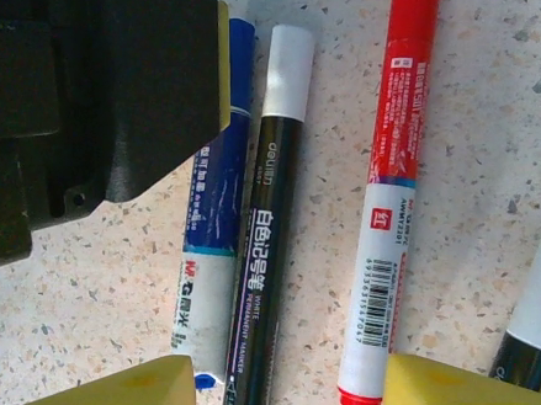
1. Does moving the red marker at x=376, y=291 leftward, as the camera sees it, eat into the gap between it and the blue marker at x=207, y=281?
yes
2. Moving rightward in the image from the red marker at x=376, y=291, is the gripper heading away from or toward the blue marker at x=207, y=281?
away from
